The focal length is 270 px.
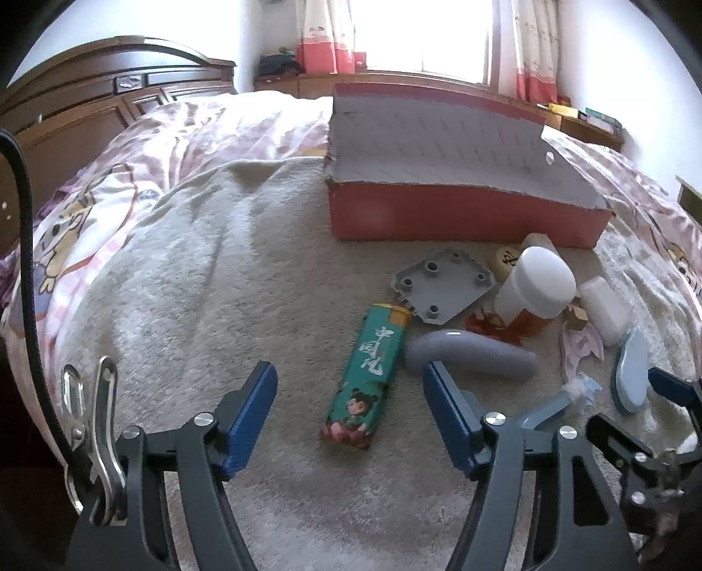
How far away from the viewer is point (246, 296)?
16.1cm

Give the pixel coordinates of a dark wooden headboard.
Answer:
(88, 101)

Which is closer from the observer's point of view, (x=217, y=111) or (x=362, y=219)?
(x=362, y=219)

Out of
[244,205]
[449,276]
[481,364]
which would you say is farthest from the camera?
[244,205]

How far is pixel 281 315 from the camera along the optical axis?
0.507ft

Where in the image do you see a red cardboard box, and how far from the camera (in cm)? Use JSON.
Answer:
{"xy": [461, 219], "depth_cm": 17.5}

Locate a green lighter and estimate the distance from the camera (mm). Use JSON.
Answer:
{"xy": [371, 374], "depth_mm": 117}

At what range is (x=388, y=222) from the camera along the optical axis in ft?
0.588

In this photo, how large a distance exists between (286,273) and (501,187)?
25.1cm

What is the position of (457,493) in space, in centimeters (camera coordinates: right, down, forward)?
(4.9, 9.0, 9.2)

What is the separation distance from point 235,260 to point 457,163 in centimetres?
27.4

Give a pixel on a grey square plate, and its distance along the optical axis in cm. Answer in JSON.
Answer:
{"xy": [443, 283], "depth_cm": 16.3}

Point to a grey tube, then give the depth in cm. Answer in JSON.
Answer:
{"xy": [469, 353], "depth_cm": 11.8}

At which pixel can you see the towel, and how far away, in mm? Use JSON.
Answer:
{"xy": [197, 286], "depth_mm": 160}

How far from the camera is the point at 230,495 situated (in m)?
0.090

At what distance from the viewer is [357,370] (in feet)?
0.388

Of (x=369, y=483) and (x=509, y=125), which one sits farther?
(x=509, y=125)

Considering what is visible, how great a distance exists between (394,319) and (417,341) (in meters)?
0.016

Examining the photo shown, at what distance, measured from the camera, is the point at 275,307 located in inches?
6.21

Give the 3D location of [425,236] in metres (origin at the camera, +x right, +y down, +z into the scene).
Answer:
(0.055, -0.043, 0.190)

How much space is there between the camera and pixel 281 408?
0.397 feet

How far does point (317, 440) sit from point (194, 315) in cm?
10.4

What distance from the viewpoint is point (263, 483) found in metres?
0.096
